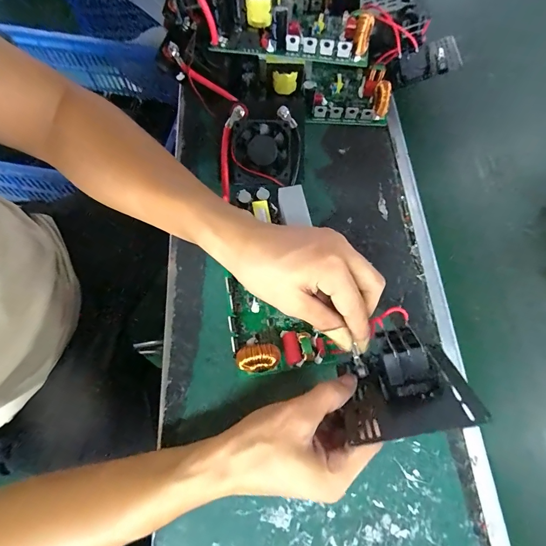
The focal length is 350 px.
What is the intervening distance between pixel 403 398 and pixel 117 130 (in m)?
0.336

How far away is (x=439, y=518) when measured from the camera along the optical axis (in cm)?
28.6

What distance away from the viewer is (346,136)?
0.446m

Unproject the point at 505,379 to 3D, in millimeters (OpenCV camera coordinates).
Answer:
(235, 107, 350)

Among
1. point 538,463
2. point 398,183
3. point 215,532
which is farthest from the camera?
point 398,183

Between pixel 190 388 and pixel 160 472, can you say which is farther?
pixel 190 388

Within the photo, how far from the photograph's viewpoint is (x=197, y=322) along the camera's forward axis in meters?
0.349

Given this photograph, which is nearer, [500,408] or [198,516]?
[198,516]

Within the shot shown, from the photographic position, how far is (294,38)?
15.46 inches

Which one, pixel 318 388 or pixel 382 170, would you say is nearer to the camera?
pixel 318 388

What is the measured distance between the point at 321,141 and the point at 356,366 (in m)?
0.292

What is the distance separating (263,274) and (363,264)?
7.7cm

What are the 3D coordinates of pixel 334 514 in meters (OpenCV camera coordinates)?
(0.050, 0.199, 0.285)

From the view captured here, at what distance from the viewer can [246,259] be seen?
0.855 ft

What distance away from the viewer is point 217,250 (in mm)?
276

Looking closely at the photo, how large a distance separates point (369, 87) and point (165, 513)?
20.00 inches

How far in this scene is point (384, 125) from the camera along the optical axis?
17.60 inches

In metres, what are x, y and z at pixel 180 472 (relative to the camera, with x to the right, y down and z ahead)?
(-0.063, 0.136, 0.236)

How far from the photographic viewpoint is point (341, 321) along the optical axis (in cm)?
27.3

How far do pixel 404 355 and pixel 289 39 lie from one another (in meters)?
0.365

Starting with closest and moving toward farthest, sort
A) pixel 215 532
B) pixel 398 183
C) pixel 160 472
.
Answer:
pixel 160 472
pixel 215 532
pixel 398 183

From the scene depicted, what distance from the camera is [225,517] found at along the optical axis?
284mm

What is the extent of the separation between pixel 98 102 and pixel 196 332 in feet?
0.788
